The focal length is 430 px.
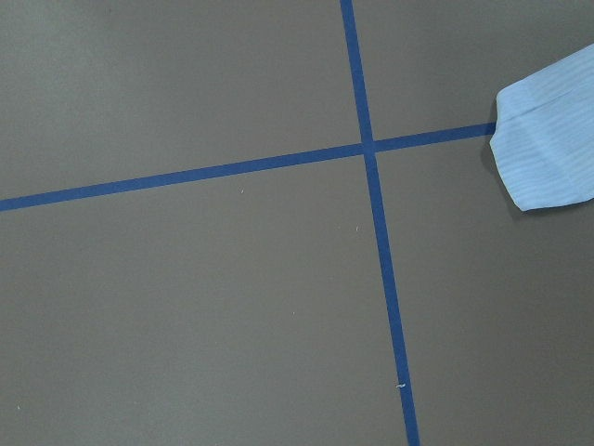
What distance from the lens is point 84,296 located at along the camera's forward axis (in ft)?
1.26

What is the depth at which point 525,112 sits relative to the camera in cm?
36.0

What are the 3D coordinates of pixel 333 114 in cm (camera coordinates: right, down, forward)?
(3.1, -9.6, 37.5)

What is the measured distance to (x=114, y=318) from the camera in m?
0.38

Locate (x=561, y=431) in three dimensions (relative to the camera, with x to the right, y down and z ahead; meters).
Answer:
(0.222, 0.172, 0.359)

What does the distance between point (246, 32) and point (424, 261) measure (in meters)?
0.25

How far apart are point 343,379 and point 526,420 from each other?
6.15 inches

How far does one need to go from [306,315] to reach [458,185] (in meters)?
0.17

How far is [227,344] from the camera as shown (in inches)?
14.86

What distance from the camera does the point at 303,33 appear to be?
14.87 inches

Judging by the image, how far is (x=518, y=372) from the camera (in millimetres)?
362

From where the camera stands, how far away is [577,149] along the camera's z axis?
0.36 meters

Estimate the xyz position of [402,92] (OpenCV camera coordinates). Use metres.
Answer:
(0.090, -0.115, 0.372)

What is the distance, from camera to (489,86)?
1.208 ft

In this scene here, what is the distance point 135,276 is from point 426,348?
260 mm

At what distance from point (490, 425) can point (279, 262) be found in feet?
0.74

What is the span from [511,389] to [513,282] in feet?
0.29

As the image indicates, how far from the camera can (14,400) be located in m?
0.39
